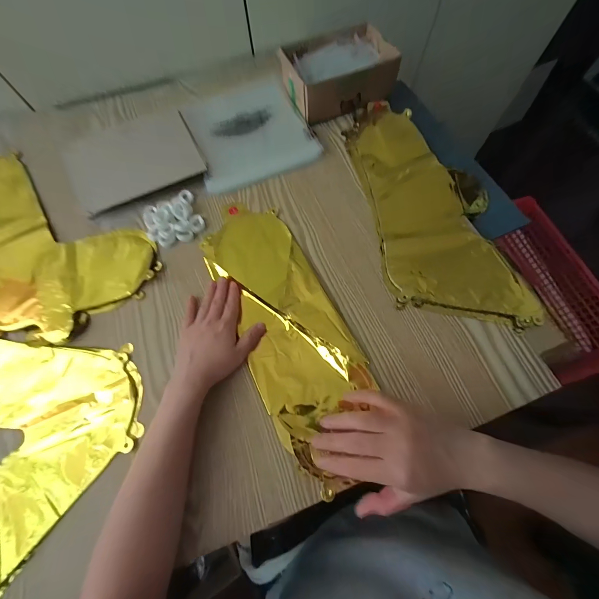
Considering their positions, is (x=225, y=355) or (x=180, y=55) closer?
(x=225, y=355)

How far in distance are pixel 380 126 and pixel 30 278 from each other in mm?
626

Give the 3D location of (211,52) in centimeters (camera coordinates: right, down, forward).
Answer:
(-18.9, -53.4, 60.2)

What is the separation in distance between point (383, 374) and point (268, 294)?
0.187 m

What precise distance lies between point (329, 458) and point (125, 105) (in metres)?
0.728

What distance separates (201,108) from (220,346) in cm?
47.1

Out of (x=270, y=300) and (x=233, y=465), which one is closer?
(x=233, y=465)

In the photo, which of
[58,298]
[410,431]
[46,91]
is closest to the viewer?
[410,431]

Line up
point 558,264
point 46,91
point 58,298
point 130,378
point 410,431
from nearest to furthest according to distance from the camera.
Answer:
point 410,431 → point 130,378 → point 58,298 → point 46,91 → point 558,264

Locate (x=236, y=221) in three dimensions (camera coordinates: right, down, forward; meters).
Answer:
(-0.102, -0.126, 0.451)

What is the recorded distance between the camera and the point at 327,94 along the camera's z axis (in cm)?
50.7

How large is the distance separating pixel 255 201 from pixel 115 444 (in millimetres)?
390

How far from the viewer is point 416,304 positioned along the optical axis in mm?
388

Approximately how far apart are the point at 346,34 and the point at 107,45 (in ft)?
1.471

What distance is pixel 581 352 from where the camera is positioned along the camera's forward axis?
75.6 cm

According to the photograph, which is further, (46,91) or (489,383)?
(46,91)

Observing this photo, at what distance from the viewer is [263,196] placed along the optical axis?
1.538ft

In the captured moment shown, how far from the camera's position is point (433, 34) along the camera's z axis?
0.503m

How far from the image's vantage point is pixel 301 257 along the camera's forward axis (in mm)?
415

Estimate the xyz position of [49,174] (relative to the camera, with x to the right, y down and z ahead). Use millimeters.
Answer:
(-454, -226, 506)

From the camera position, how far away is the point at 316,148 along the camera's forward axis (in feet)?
1.650

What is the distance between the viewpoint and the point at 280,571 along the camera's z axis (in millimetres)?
404

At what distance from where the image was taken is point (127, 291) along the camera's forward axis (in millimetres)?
404
